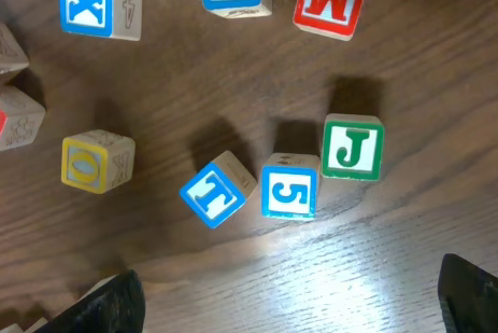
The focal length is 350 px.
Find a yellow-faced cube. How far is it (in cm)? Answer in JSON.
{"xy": [98, 151], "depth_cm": 20.5}
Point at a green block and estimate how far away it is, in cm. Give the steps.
Pixel: (354, 132)
Edge pixels: (322, 144), (382, 149)
Size in the image = √((382 - 322)² + (149 - 144)²) = 60 px
Physical size ≈ 3.0 cm
Distance from the camera = focal length × physical size / size in the image = 350 × 3.0 / 60 = 17.5 cm
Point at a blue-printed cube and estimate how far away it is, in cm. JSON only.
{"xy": [101, 0], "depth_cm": 18.1}
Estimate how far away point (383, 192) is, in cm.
21.3
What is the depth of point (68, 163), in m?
0.210
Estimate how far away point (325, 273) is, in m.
0.234
